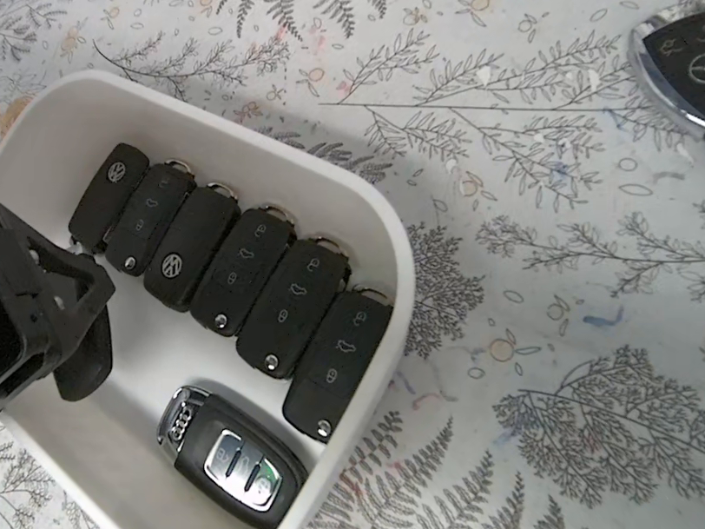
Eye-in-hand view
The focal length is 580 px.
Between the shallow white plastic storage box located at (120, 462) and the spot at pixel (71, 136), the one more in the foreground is the shallow white plastic storage box located at (120, 462).
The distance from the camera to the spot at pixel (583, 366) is 0.26m.
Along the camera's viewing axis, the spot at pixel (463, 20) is 0.33m out.
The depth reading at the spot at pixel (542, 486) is 0.25m.
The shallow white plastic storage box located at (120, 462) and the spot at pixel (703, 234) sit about 0.26m from each other.
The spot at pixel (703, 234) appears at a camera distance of 0.27m.
